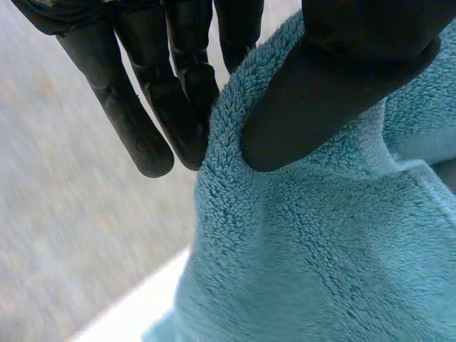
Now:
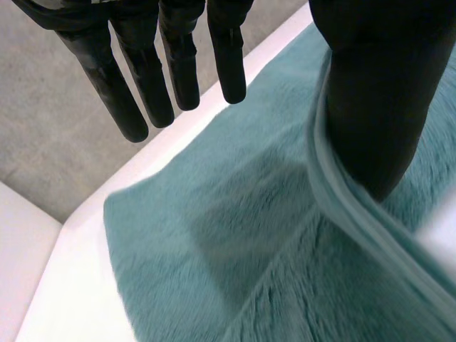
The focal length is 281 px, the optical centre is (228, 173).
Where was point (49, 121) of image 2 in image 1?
[45, 251]
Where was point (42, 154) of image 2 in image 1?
[27, 288]
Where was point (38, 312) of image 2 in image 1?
out of view
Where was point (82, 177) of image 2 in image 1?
[66, 316]
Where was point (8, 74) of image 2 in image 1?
[17, 203]
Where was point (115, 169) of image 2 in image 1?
[106, 308]
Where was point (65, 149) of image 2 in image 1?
[55, 283]
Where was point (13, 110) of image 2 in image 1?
[9, 239]
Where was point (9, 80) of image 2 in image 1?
[16, 208]
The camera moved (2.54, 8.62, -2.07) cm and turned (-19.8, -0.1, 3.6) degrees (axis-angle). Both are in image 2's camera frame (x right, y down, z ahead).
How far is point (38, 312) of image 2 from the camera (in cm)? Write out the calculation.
Match in image 1: out of view, so can't triangulate
Estimated depth ≈ 34.0 cm
